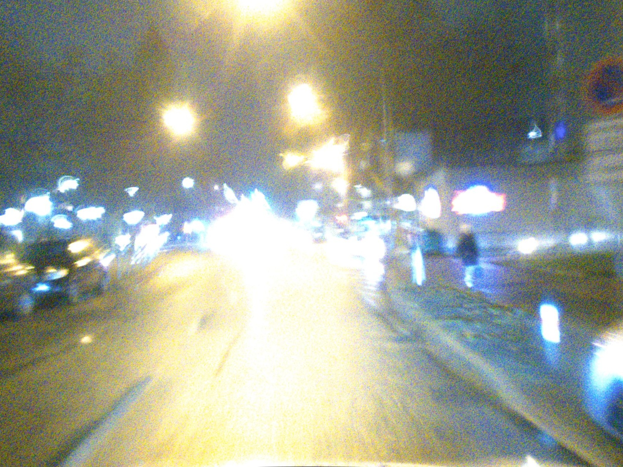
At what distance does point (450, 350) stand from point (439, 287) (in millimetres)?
7731

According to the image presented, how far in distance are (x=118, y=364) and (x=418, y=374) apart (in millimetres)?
3324

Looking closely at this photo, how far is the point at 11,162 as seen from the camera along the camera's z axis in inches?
1962

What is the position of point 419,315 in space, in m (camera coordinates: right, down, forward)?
(1.85, 1.34, 10.82)

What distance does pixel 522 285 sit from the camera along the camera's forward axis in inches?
252

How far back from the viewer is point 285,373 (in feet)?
22.5

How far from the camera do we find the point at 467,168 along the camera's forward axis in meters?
33.1

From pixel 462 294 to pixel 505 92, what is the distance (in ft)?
24.6

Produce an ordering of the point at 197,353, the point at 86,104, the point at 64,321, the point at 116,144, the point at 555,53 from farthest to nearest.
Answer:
1. the point at 116,144
2. the point at 86,104
3. the point at 64,321
4. the point at 197,353
5. the point at 555,53

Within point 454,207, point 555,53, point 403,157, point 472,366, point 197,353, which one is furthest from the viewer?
point 454,207

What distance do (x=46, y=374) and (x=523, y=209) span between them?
98.3 feet

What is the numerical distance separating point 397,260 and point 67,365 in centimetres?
2720

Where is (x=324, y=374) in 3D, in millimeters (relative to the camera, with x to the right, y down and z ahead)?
(142, 1457, 6823)

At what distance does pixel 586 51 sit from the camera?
6.54 meters

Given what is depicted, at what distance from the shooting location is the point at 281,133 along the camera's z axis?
5139cm

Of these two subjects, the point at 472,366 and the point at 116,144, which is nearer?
the point at 472,366

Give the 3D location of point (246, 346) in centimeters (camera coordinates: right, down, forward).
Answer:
(-86, 141, 826)

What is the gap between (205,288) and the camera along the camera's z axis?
1636 cm

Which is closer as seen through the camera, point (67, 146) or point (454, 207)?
point (454, 207)

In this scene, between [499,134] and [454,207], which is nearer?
[499,134]

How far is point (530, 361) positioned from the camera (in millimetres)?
6565

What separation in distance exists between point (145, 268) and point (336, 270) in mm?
15242

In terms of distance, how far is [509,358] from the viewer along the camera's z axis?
681 centimetres
